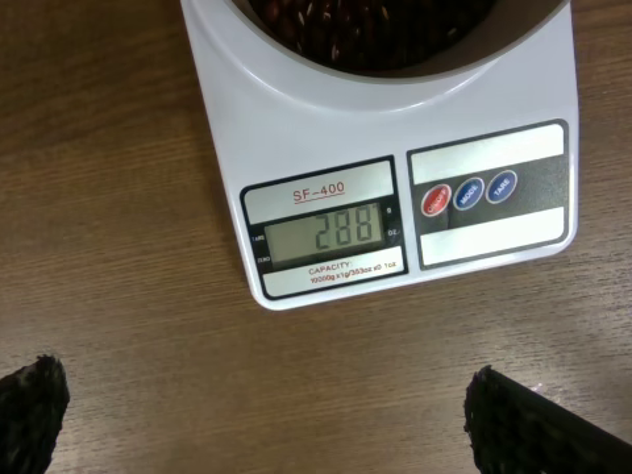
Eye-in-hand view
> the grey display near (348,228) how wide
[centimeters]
Around 1.7 cm.
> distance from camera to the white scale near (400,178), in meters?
Around 0.186 m.
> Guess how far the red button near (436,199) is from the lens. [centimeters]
Around 18.9 cm.
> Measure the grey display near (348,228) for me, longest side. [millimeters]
Around 52 mm.
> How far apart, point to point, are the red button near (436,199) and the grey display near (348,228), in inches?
Around 1.6 in.
